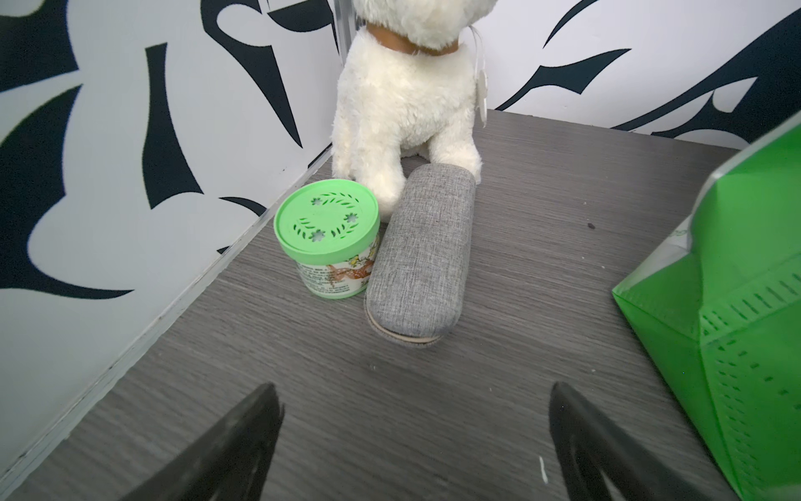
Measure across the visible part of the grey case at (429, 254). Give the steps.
Actual size ≈ 5.9 cm
Edges: (381, 241), (469, 266)
Size in the image = √((469 - 381)² + (266 - 241)²) = 91 px
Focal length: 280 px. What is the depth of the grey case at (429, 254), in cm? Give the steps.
Depth = focal length × actual size / size in the image = 280 × 5.9 / 91 = 18.2 cm
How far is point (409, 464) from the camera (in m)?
0.138
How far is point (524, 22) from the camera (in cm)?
33.1
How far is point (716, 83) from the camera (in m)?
0.313
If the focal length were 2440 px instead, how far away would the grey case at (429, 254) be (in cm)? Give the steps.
Depth = focal length × actual size / size in the image = 2440 × 5.9 / 91 = 158.2 cm
